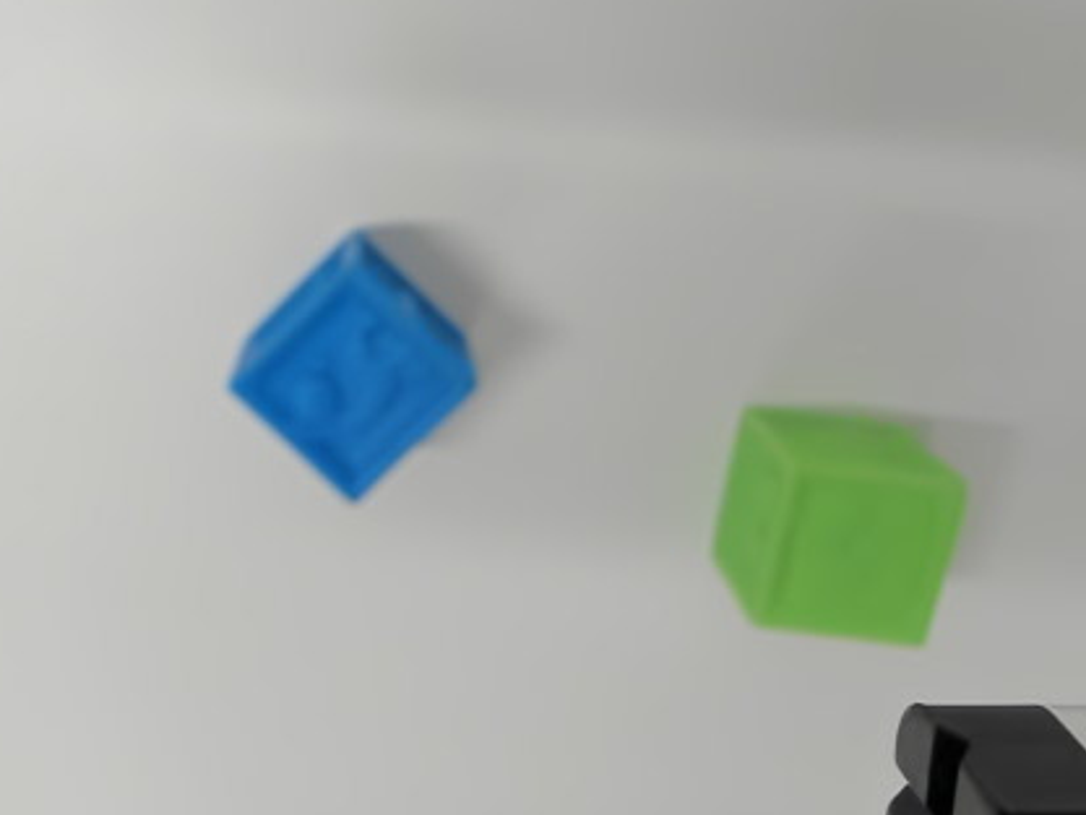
Which side of the blue cube at (355, 365) is the midpoint between the blue cube at (355, 365) and the green cube at (834, 527), right or left?
A. right
B. left
Answer:
A
Does the blue cube at (355, 365) sit sideways between the green cube at (834, 527) and the image's left edge?
A. yes
B. no
Answer:
A
